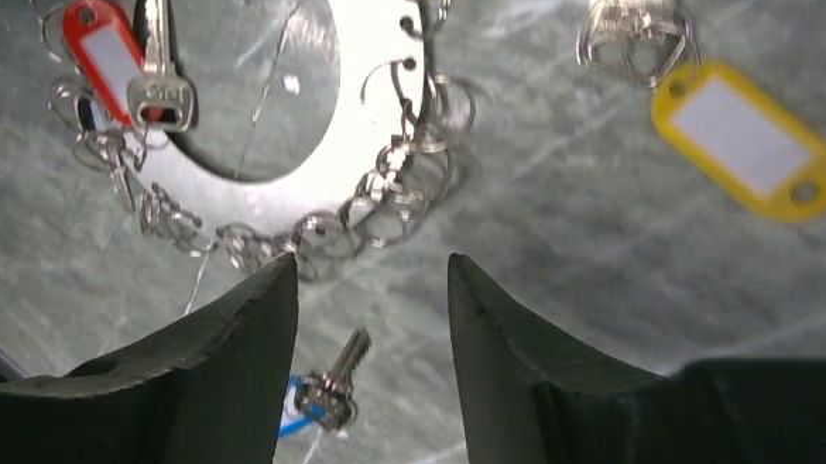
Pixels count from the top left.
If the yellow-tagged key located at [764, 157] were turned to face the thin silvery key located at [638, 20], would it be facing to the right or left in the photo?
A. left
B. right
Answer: A
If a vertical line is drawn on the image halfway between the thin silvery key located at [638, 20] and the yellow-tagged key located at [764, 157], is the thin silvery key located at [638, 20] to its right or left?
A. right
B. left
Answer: B
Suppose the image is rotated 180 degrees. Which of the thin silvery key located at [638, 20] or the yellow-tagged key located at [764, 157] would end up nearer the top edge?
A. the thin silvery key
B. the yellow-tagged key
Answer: B
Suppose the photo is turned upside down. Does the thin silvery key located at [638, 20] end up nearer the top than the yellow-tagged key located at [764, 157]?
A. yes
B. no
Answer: B
